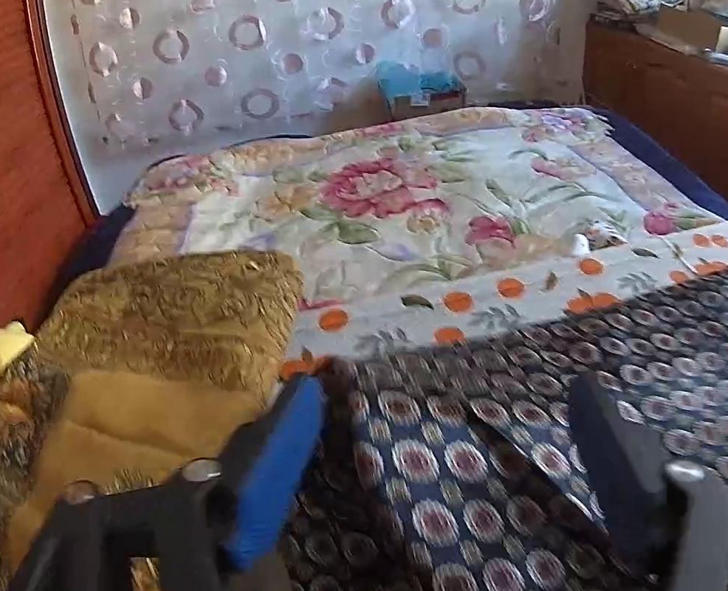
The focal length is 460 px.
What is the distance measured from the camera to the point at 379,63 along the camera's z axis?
5.606 ft

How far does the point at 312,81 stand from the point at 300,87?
0.187 ft

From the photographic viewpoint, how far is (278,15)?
1.515 metres

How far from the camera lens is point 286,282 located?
278mm

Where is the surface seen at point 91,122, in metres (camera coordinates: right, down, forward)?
(-1.225, -0.709, 1.618)

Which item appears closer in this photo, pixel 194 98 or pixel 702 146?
pixel 702 146

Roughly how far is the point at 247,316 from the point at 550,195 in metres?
0.817

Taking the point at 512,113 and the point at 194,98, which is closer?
the point at 512,113

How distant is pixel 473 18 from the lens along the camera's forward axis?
161.0 centimetres

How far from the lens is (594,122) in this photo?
1192mm

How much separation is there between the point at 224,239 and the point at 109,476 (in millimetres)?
739

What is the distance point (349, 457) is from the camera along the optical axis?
0.203 metres

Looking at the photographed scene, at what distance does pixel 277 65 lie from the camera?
1.645m

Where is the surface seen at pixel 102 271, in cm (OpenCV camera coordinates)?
(-19.2, -1.4, 29.1)

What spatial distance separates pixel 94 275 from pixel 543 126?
48.54 inches

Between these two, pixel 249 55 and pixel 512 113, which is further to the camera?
pixel 249 55

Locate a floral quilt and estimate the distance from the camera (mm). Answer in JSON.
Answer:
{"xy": [440, 187], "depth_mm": 951}

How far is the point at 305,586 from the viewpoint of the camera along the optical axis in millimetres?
171

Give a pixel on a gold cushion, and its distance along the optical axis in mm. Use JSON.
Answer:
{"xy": [159, 334], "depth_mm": 240}
